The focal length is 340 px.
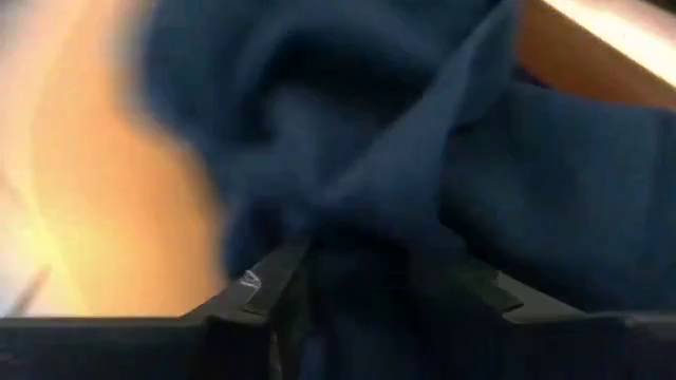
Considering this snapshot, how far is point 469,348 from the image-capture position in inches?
2.70

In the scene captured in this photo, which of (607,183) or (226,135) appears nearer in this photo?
(607,183)

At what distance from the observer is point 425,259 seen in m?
0.088

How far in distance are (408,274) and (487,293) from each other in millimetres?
35

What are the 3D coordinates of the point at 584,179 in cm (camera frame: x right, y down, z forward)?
(7.1, -0.3, 9.8)

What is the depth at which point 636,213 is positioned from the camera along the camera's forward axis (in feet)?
0.304

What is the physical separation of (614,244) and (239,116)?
0.121 meters

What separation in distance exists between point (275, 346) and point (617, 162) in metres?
0.104

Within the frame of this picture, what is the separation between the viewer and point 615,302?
0.091 m

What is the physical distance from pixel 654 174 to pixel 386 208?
0.246 feet

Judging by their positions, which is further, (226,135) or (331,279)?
(226,135)

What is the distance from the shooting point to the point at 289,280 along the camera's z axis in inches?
2.88

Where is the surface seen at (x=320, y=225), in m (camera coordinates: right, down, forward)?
(-0.005, 0.010, 0.097)

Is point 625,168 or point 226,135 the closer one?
point 625,168

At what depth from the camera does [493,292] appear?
0.215 feet

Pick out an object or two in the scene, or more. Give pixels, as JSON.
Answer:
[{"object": "navy towel", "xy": [349, 138]}]

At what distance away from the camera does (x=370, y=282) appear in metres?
0.100

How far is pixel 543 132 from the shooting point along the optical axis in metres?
0.102
